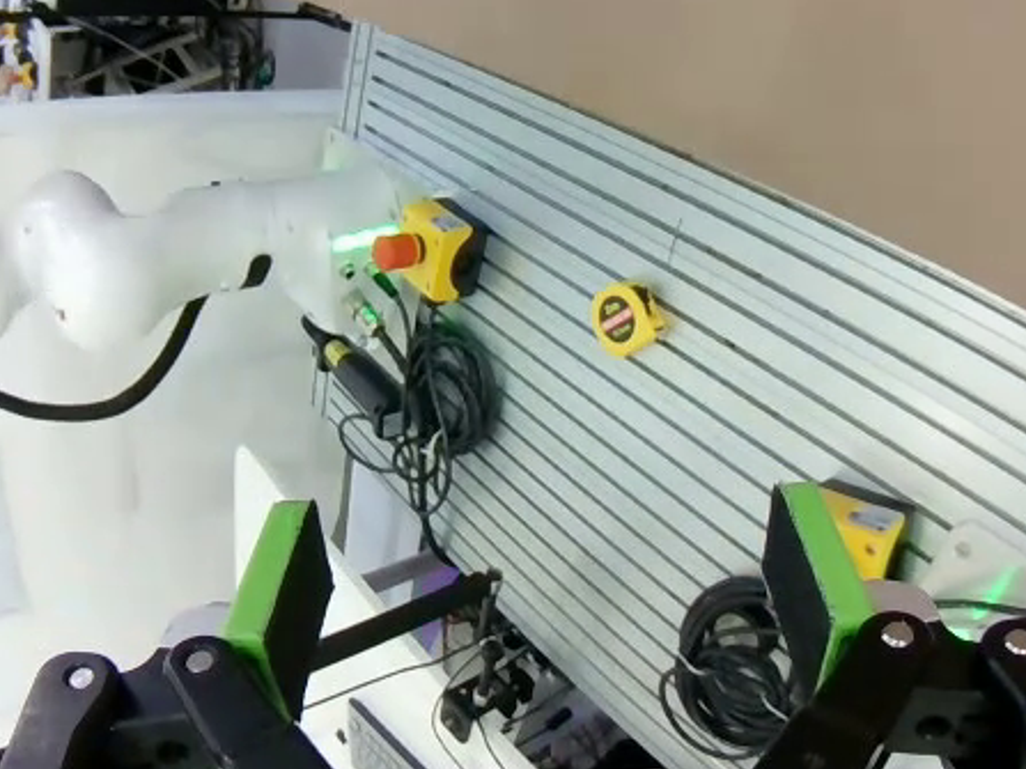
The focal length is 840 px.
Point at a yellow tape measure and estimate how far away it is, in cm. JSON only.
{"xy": [627, 315], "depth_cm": 68.3}
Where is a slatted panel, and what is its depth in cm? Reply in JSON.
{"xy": [760, 368], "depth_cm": 61.3}
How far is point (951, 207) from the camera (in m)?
0.356
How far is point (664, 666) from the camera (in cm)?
72.5
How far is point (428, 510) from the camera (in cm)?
92.9
